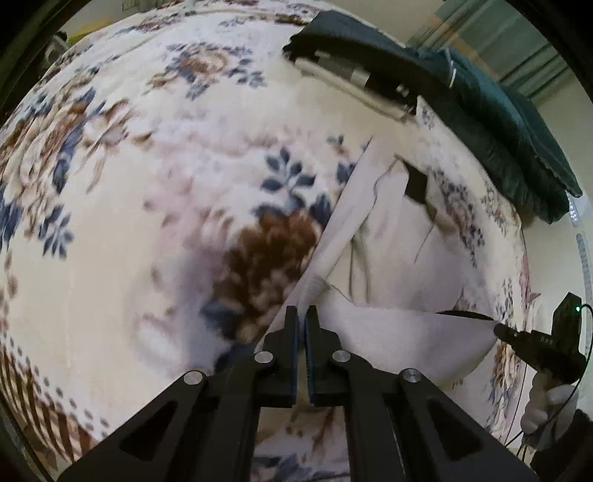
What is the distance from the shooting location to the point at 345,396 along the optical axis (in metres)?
0.06

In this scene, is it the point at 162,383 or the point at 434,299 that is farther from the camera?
the point at 434,299

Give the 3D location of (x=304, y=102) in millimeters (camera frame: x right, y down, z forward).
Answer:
(10, -243, 312)

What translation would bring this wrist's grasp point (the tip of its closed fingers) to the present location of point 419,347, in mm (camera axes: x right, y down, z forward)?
(92, 37, 14)

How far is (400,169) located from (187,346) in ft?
1.26

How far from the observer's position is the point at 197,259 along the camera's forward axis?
0.630 feet

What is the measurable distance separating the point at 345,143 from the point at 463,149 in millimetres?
505

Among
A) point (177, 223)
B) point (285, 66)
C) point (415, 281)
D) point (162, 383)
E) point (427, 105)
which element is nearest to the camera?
point (162, 383)

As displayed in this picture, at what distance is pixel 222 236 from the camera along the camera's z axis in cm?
20.7

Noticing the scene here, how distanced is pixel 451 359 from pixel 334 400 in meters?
0.15

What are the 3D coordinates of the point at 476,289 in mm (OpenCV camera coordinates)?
(367, 75, 360)

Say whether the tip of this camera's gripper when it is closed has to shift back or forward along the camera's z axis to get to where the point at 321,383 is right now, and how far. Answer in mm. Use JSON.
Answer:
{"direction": "back", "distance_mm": 64}

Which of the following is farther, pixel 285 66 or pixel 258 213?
pixel 285 66

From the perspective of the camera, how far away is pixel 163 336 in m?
0.16

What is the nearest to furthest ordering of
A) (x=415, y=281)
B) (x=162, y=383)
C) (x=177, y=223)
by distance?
(x=162, y=383) < (x=177, y=223) < (x=415, y=281)

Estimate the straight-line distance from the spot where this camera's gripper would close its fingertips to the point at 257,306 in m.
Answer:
0.08

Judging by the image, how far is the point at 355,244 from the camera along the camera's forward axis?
25.0 centimetres

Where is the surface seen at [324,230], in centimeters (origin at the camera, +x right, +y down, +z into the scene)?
(2.9, -2.6, 25.3)

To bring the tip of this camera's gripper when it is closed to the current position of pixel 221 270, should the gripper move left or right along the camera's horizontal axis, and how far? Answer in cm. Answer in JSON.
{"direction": "left", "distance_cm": 7.0}

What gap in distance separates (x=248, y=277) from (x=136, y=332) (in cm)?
11.8

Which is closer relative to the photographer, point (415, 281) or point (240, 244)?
point (240, 244)

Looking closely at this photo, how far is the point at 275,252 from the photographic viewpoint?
0.22m

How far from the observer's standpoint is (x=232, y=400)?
0.05 metres

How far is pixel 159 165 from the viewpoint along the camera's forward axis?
198 mm

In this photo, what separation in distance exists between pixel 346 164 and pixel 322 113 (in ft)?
0.35

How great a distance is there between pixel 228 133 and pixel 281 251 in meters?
0.16

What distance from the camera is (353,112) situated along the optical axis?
0.35 metres
